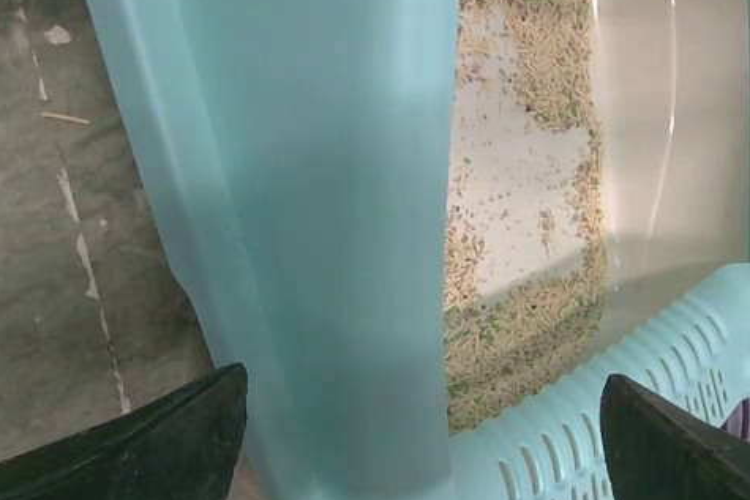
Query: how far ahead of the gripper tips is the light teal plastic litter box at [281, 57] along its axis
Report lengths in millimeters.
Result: around 40 millimeters
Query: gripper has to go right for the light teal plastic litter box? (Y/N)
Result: N
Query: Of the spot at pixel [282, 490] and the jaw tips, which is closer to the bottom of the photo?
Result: the spot at pixel [282, 490]
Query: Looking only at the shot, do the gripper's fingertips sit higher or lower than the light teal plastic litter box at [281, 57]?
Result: lower
